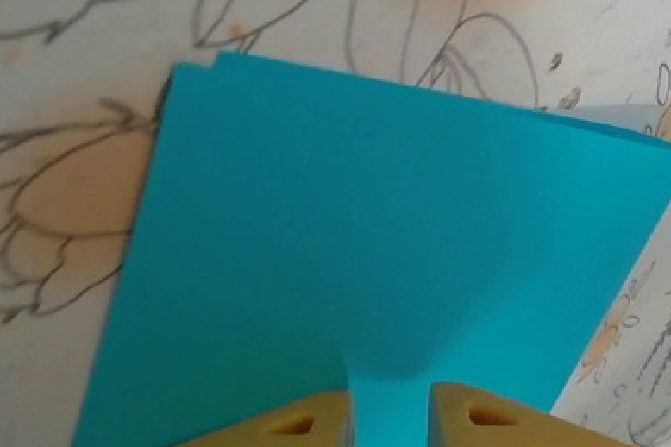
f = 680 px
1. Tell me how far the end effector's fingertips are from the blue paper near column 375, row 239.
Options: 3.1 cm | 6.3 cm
3.1 cm
